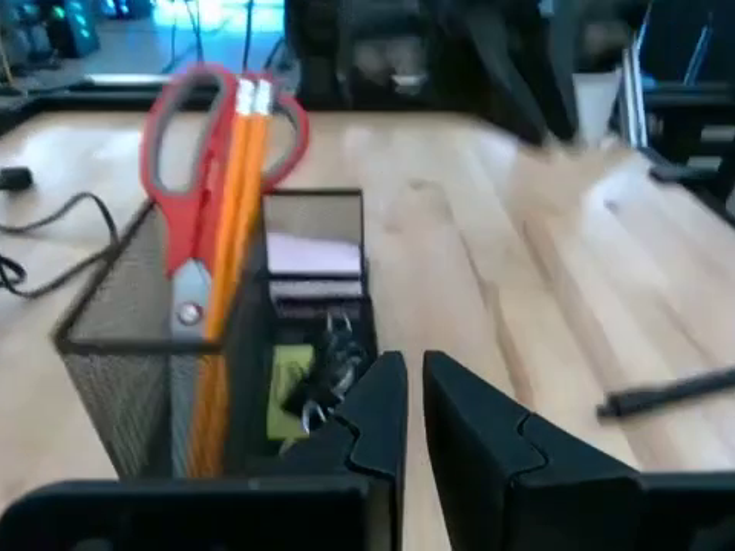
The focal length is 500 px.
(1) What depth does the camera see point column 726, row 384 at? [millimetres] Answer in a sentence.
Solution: Seen from the camera, point column 726, row 384 lies at a depth of 274 millimetres.
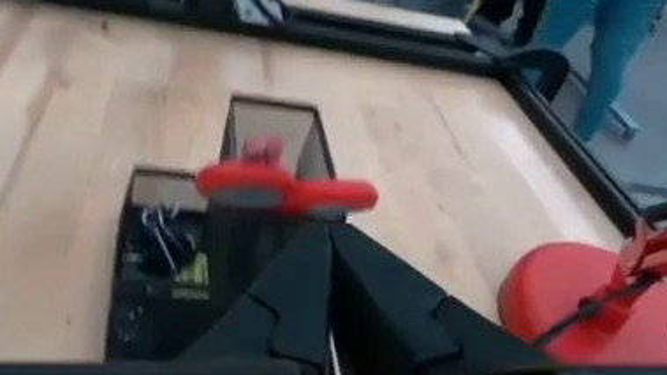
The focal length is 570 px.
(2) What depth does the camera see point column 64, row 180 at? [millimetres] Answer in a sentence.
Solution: Seen from the camera, point column 64, row 180 lies at a depth of 367 millimetres.
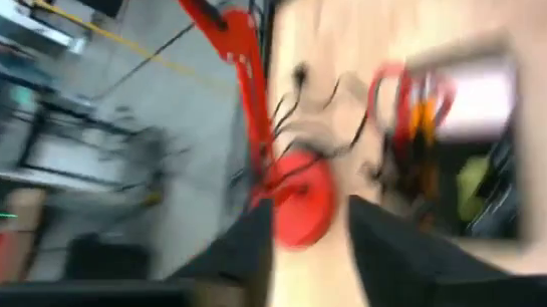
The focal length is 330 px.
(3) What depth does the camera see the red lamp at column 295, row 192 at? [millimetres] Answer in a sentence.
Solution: Seen from the camera, the red lamp at column 295, row 192 lies at a depth of 461 millimetres.
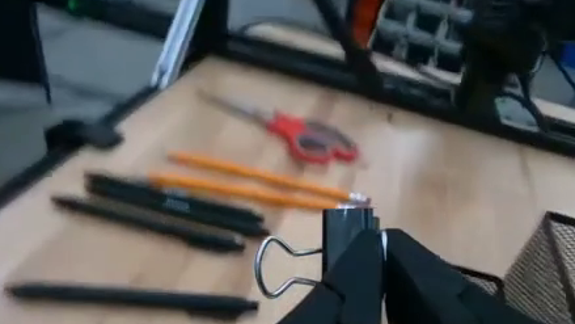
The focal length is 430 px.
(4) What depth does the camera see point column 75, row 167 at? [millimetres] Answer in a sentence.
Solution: Seen from the camera, point column 75, row 167 lies at a depth of 361 millimetres.
